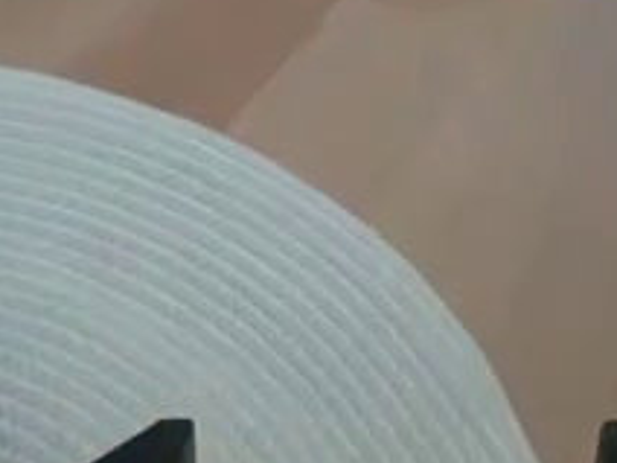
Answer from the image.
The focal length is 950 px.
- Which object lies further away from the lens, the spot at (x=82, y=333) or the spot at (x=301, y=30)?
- The more distant is the spot at (x=301, y=30).
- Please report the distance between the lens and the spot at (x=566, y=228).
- I'd say 27.2 cm.
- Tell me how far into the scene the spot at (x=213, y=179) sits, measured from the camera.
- 26.0 cm or so.
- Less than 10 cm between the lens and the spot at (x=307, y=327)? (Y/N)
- N
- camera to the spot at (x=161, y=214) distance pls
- The spot at (x=161, y=214) sits about 25.2 cm away.
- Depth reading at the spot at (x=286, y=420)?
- That's 22.8 cm.
